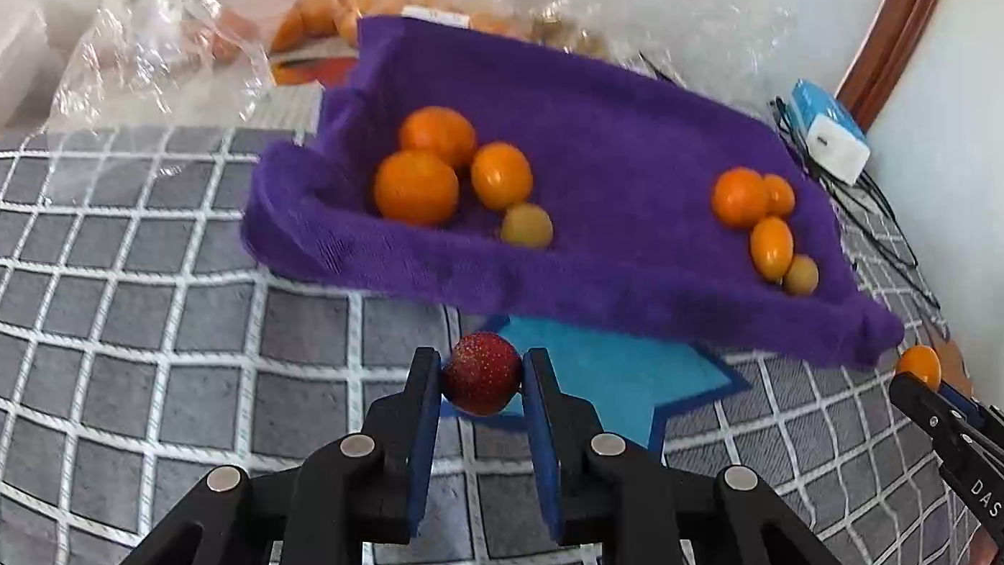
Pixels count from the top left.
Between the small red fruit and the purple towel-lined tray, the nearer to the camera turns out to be the small red fruit.
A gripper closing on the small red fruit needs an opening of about 2.1 cm.
